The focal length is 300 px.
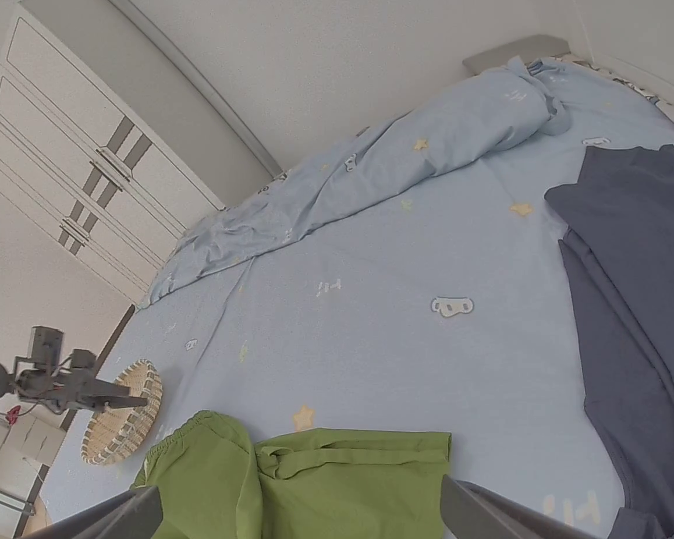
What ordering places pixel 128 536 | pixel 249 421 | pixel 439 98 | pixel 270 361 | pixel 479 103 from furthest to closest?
pixel 439 98, pixel 479 103, pixel 270 361, pixel 249 421, pixel 128 536

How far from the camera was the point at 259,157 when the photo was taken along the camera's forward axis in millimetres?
1785

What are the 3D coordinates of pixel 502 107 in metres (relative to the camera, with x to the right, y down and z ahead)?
(0.331, -0.333, 0.558)

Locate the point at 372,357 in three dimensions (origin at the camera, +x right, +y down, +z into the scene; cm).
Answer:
(4.6, 11.0, 37.2)

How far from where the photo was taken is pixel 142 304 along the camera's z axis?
121.9 centimetres

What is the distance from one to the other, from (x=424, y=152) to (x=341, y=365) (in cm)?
46.1

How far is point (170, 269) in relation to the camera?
1.13 meters

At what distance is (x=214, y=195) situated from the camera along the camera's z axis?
1.41m

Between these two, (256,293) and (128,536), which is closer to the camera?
(128,536)

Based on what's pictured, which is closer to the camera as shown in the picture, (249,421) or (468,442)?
(468,442)

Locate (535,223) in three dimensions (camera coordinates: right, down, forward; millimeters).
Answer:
(273, -74, 391)

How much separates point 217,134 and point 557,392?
1.77 metres

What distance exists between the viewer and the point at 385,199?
65.9 cm

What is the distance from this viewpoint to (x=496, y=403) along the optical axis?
25.5 centimetres

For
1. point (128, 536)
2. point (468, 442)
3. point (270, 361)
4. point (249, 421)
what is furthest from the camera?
point (270, 361)

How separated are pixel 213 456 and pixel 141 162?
1.48m

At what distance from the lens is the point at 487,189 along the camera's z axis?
1.646 feet

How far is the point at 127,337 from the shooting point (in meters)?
1.10

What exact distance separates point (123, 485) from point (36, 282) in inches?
126.19

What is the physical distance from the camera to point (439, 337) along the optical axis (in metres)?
0.34

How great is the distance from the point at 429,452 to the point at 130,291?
2597 millimetres

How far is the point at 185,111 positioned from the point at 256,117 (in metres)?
0.39

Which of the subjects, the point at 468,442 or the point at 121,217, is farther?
the point at 121,217
